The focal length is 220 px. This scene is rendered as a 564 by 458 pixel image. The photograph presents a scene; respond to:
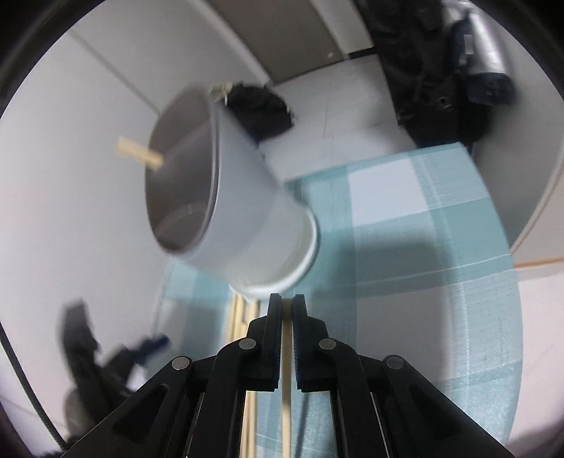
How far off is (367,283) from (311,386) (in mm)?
120

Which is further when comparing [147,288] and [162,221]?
[147,288]

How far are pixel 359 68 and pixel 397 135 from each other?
113.4cm

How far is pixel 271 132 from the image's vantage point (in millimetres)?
1201

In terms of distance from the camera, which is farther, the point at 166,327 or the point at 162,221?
the point at 166,327

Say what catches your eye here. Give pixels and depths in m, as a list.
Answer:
- single pale chopstick (286, 369): 0.116 m
- white utensil holder (254, 218): 0.144 m

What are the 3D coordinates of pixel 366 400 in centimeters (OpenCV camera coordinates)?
(2.1, 4.3, 4.5)

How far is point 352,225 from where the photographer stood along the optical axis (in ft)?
0.653

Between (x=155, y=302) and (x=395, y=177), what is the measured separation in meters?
1.132

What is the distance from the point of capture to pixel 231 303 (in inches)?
8.84

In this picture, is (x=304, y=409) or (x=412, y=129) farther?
(x=412, y=129)

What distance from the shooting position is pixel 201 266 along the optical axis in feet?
0.487

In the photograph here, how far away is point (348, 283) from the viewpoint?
0.573ft

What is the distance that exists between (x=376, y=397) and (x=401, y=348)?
0.300ft

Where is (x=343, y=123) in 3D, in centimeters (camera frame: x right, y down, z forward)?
(29.3, -63.3, 98.9)

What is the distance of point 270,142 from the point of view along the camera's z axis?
122.9 cm

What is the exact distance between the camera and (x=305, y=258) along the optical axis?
19.5 cm

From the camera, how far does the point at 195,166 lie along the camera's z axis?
14.5cm
